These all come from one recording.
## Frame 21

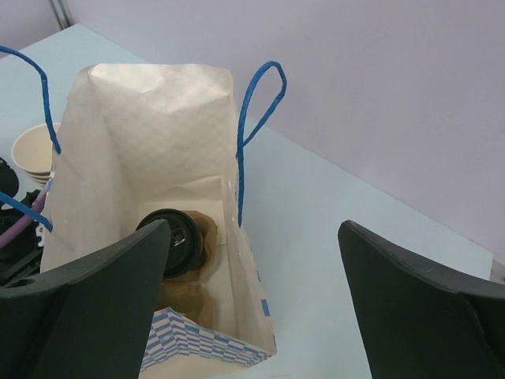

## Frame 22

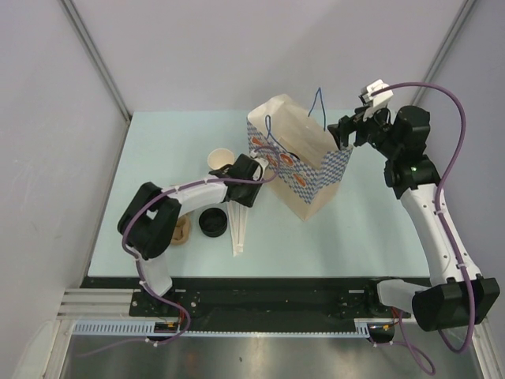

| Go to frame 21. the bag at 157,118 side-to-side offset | 112 millimeters left |
